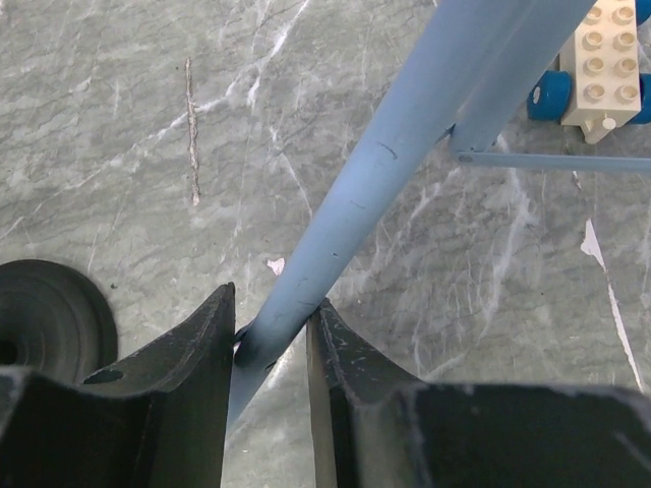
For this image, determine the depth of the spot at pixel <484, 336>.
0.247 m

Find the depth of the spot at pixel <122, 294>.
0.260 m

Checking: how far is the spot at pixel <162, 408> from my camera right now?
0.059 m

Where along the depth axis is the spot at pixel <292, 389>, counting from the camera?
0.244 m

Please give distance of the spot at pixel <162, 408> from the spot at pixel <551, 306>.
0.240 m

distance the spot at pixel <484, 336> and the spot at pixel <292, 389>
0.110 m

